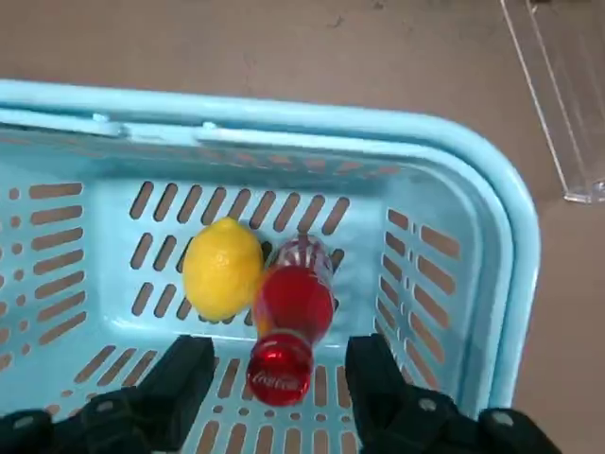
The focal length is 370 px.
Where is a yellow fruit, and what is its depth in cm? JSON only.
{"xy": [223, 257], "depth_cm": 27.7}
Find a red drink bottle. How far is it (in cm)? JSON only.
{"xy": [293, 309], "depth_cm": 19.5}
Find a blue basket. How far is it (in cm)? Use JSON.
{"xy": [114, 175], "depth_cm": 32.2}
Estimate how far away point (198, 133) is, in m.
0.146
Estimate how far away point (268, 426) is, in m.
0.259
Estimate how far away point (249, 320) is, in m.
0.348
